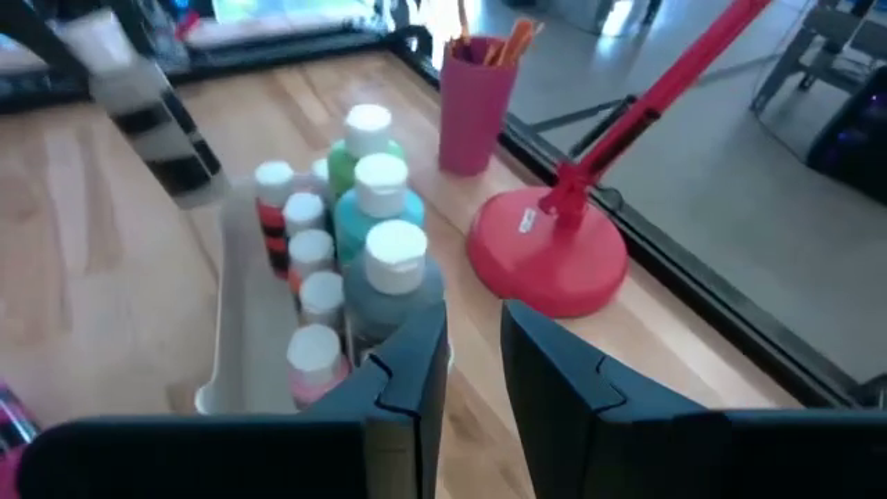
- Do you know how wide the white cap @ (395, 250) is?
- 2.6 cm
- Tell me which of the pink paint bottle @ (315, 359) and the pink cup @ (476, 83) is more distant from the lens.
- the pink cup
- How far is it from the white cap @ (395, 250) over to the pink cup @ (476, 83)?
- 28.1 cm
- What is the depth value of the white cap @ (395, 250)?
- 19.5 cm
